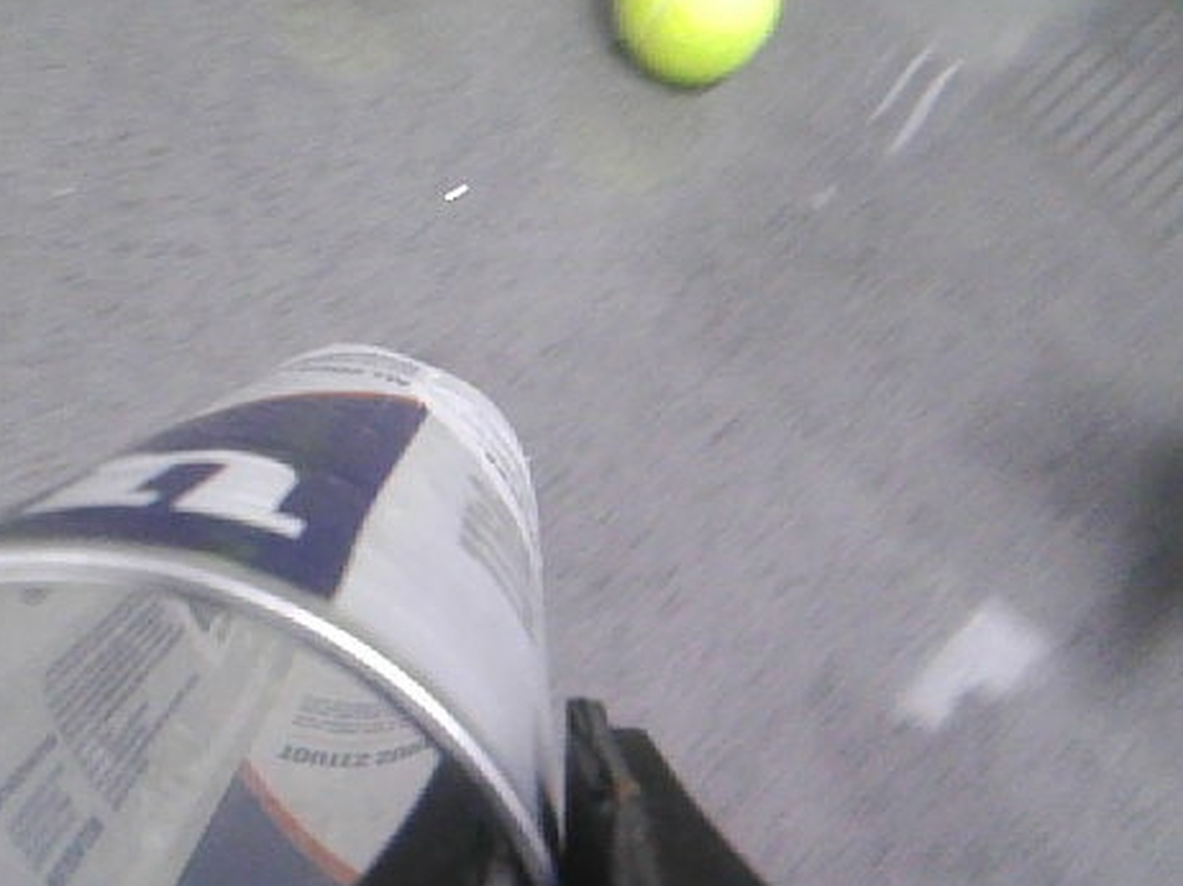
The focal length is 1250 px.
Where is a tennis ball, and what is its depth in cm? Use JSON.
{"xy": [687, 24], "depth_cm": 51.4}
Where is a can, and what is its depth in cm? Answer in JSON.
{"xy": [136, 810], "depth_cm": 16.3}
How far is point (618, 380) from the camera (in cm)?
43.0
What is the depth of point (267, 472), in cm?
12.4
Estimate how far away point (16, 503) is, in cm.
32.8
